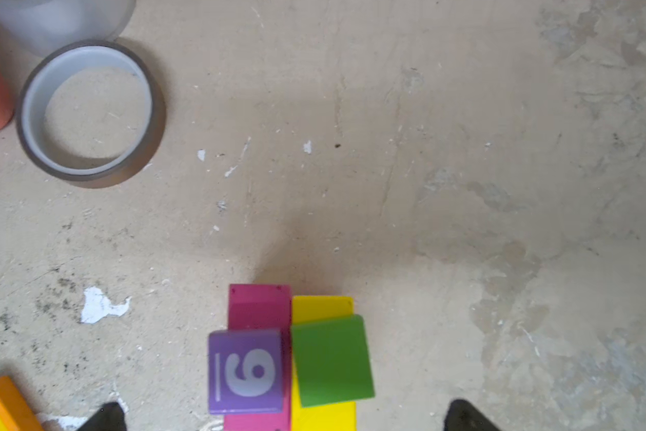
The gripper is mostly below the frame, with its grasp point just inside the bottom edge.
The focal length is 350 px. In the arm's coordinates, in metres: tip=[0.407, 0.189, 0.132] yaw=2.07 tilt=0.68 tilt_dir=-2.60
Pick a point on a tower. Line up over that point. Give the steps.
Tower: pixel (324, 425)
Where the gripper would land: (284, 383)
Gap right in the picture ≈ 0.018 m
Gap up in the picture ≈ -0.019 m
Picture right, in the arm's axes = (cos(yaw), sin(yaw)) = (cos(2.07), sin(2.07)) = (-0.479, 0.878)
Picture up, in the arm's axes = (-sin(yaw), cos(yaw)) = (-0.878, -0.479)
Move = gap right × picture right + gap up × picture up = 0.018 × (-0.479, 0.878) + (-0.019) × (-0.878, -0.479) = (0.008, 0.025) m
Goal = tip + move = (0.407, 0.189) + (0.008, 0.025) = (0.415, 0.214) m
Length of the move = √(0.008² + 0.025²) = 0.026 m
Lined up already (within 0.02 m)? 0.026 ≥ 0.02, so no
